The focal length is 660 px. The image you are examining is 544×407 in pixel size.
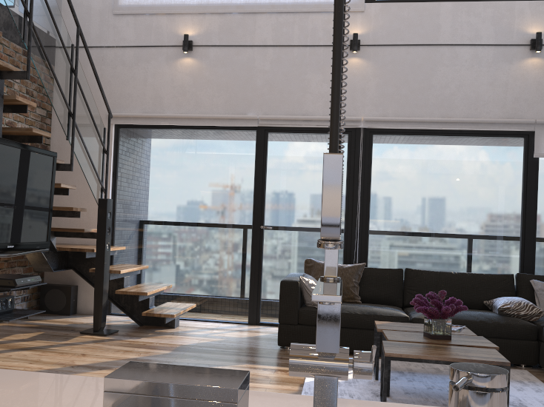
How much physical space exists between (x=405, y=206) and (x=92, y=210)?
3250 mm

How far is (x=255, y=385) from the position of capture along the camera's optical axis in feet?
13.7

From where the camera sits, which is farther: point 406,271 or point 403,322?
point 406,271

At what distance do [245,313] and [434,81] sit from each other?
2.99 meters

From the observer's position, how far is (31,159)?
4.57 m

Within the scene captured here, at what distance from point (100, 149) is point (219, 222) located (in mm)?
1546

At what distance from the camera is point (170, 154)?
6.91 metres

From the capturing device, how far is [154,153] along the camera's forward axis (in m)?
6.93

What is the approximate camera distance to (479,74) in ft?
21.5

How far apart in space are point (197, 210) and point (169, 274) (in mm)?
743

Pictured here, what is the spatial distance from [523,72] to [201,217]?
346 cm

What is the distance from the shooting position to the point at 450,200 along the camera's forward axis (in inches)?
260

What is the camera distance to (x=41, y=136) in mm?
4913

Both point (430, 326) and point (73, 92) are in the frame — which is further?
point (73, 92)

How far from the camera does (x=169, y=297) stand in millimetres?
6849

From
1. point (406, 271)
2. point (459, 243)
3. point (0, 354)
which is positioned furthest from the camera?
point (459, 243)

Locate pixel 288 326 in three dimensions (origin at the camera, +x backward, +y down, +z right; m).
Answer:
(-5.42, 1.02, 0.14)

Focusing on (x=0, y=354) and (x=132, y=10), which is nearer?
(x=0, y=354)

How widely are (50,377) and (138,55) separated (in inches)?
239

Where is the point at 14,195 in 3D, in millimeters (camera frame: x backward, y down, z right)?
(-4362, -54, -1747)

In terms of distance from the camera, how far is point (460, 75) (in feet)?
21.5

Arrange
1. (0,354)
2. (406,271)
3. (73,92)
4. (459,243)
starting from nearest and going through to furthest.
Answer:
(0,354), (73,92), (406,271), (459,243)

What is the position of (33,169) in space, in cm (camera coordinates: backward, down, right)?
(-461, -24, -170)
